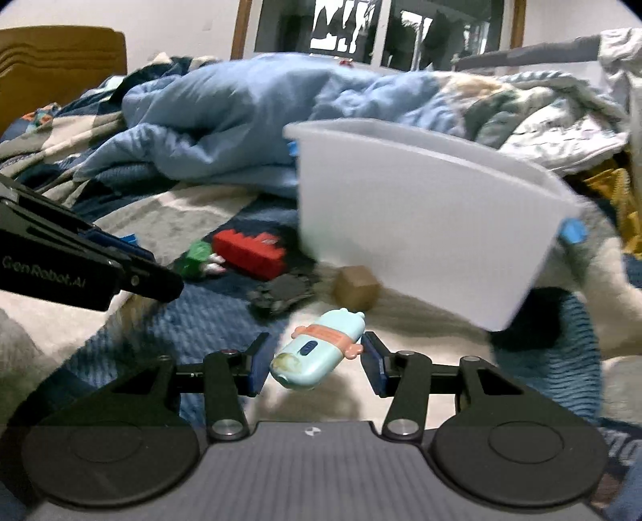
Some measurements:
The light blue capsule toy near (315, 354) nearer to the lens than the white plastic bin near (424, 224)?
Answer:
Yep
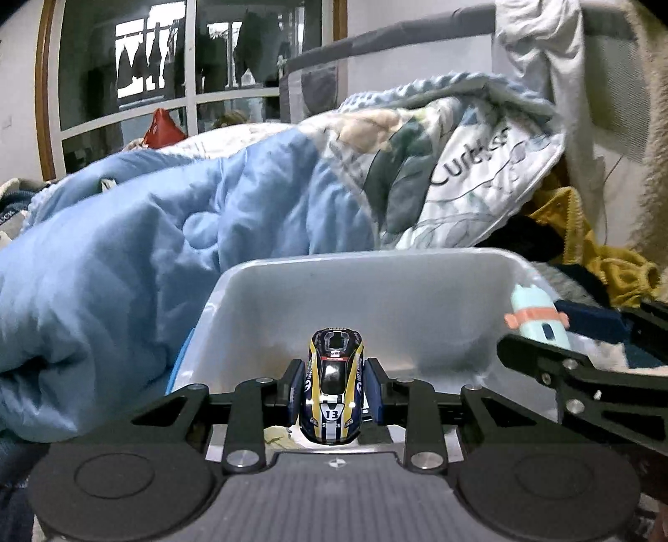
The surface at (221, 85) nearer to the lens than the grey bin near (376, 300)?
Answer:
Nope
